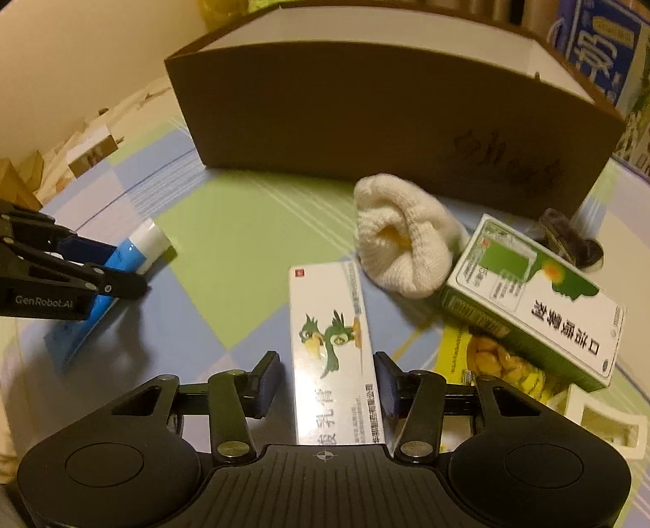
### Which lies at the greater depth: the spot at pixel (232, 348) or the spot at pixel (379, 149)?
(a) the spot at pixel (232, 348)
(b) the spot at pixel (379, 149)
b

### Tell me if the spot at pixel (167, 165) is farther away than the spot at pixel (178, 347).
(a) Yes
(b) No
a

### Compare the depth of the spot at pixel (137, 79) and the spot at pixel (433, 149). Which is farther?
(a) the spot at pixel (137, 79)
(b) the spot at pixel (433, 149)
a

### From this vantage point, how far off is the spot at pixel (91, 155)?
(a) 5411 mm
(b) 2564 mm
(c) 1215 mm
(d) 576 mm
d

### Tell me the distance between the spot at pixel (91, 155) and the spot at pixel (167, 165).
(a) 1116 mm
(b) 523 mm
b

